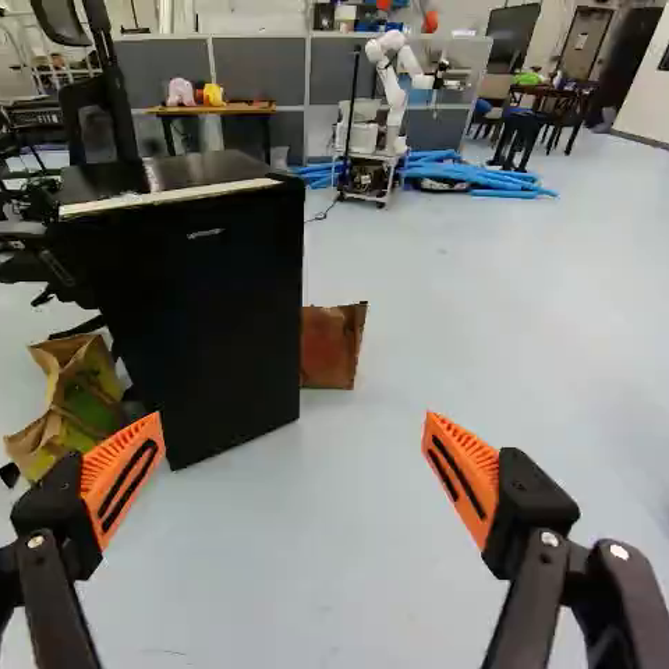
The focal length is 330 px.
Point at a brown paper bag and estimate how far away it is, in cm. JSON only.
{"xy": [333, 328], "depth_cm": 120.5}
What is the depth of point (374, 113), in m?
2.73
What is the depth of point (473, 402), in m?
1.27
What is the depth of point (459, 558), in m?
0.87
